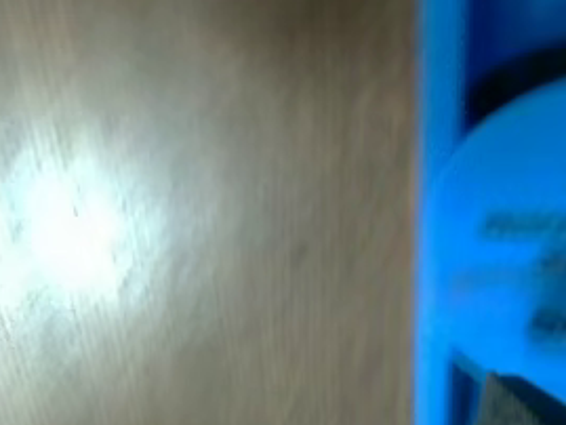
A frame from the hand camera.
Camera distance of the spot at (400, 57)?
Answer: 0.119 metres
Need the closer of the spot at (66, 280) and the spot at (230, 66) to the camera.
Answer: the spot at (230, 66)
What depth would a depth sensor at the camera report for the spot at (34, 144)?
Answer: 0.139 metres
